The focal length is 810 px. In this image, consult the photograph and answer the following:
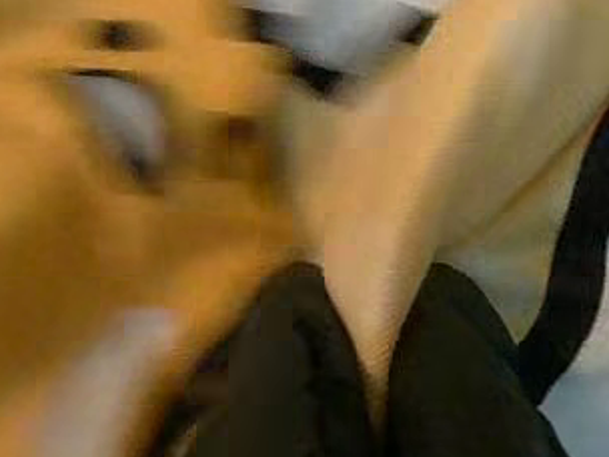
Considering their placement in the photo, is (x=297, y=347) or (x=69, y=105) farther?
(x=69, y=105)

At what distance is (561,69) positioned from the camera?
0.088 meters

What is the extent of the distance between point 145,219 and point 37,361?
1.02 inches

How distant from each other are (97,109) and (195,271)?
2.9 cm

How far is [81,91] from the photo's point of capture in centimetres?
12.5

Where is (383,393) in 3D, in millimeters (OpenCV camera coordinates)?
(7, 15, 72)

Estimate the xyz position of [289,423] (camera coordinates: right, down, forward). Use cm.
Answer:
(-0.1, 1.6, 6.5)

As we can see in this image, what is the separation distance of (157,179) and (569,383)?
0.064 m

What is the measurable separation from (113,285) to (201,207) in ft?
0.059

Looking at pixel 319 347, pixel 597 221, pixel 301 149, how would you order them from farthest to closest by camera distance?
pixel 301 149, pixel 597 221, pixel 319 347

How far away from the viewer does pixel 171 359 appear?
4.32 inches

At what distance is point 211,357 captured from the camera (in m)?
0.110

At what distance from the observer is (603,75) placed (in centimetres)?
9.3

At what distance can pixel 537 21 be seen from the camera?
83mm

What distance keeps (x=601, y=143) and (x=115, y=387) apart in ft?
0.225

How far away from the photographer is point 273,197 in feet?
0.404

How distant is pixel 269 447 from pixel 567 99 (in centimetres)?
5.3

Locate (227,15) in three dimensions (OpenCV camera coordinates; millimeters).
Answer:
(-13, -34, 130)

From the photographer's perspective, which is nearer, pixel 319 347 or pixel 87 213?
pixel 319 347

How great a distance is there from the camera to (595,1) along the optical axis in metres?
0.086

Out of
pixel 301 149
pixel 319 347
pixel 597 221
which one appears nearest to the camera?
pixel 319 347

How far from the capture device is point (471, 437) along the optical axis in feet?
0.216

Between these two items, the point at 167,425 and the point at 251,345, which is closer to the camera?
the point at 251,345
